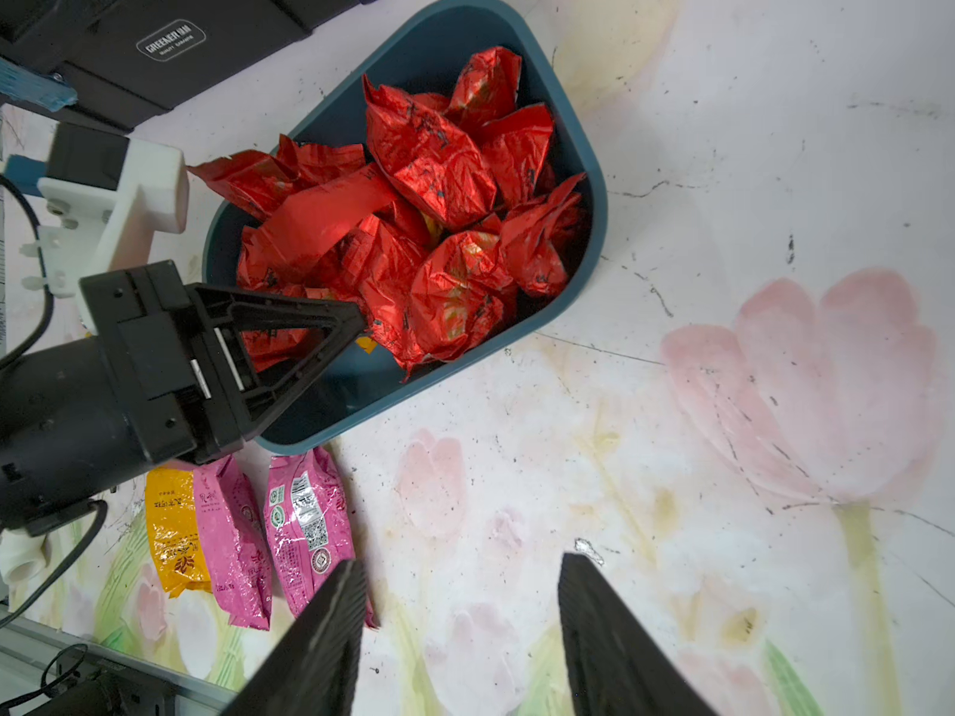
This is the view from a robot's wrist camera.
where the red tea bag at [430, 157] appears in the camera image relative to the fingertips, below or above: above
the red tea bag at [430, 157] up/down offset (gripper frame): 8 cm up
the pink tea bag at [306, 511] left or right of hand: left
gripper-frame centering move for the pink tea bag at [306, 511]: 11 cm left and 13 cm down
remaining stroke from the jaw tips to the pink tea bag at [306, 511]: 14 cm
